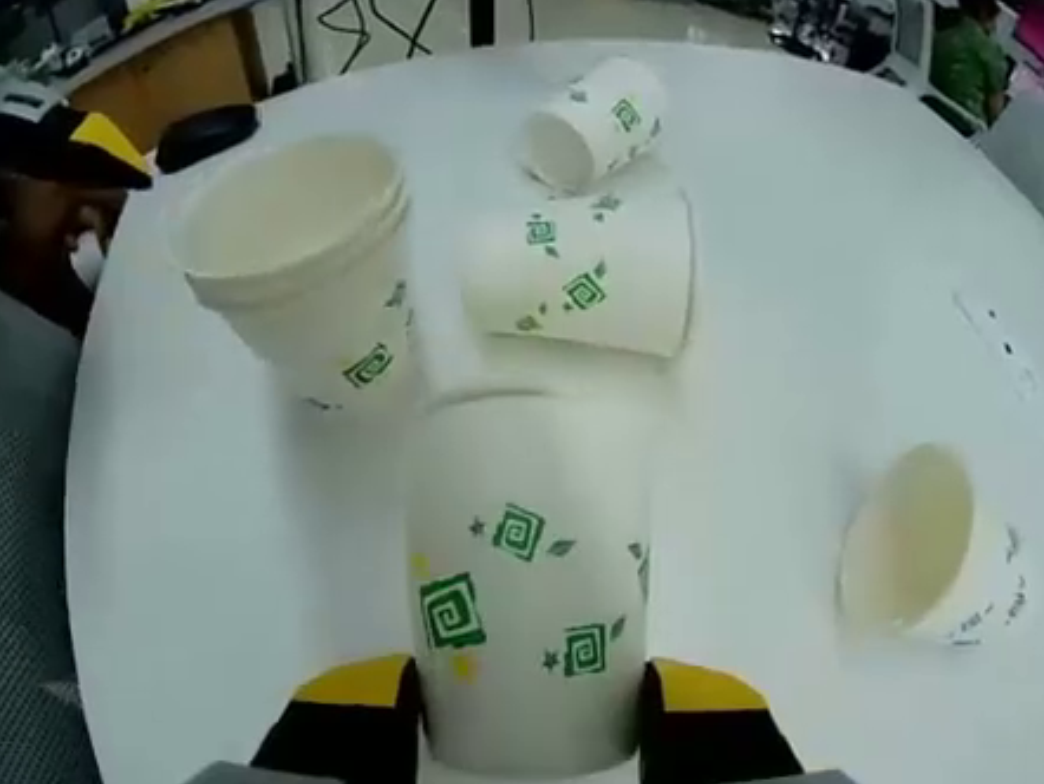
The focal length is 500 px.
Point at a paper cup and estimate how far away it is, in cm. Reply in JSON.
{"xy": [527, 494], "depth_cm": 9.1}
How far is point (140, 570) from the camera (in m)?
0.154
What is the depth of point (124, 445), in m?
0.181
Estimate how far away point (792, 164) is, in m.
0.318
